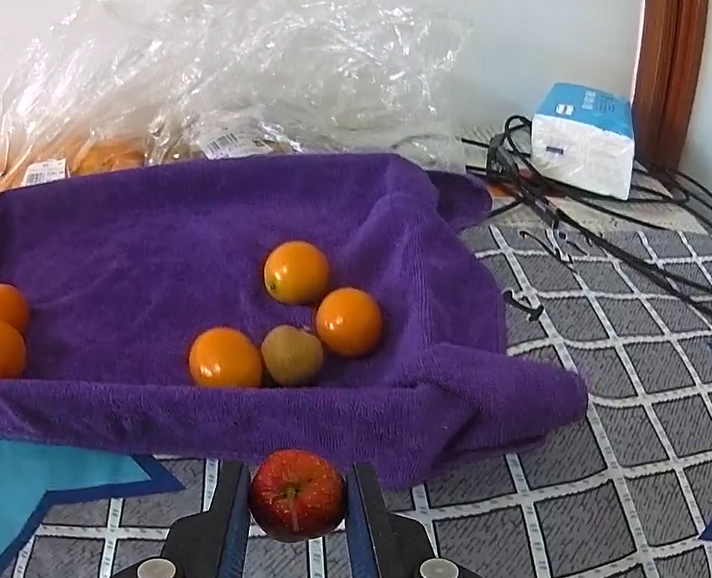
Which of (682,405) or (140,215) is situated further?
(140,215)

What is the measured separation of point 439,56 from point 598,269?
22.1 centimetres

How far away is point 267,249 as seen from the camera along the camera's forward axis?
0.990 ft

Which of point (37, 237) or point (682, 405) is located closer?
point (682, 405)

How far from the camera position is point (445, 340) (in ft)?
0.678

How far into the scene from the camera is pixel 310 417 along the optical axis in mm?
178

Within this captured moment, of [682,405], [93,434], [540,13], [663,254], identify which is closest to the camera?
[93,434]

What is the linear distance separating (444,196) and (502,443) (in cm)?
18.6

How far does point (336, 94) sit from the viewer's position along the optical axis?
1.337 feet

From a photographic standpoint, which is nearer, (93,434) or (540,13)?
(93,434)

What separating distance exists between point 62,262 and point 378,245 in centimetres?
21.7

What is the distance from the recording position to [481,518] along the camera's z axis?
0.173 meters

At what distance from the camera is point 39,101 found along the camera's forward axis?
14.90 inches

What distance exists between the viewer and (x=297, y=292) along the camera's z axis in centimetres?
25.3

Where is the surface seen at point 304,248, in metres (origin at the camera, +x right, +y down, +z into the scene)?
(-0.026, -0.021, 0.257)

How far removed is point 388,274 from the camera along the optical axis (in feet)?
0.857

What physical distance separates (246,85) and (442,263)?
252mm

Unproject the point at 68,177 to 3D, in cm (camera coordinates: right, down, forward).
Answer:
(-21.9, -9.4, 33.4)

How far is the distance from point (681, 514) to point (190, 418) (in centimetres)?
21.3

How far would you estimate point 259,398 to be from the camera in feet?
0.588

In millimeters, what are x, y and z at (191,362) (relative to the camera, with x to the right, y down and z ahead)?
(-73, 32, 209)

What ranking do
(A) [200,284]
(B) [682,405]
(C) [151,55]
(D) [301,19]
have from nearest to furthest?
(B) [682,405]
(A) [200,284]
(D) [301,19]
(C) [151,55]

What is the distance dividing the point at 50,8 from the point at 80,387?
41.7cm
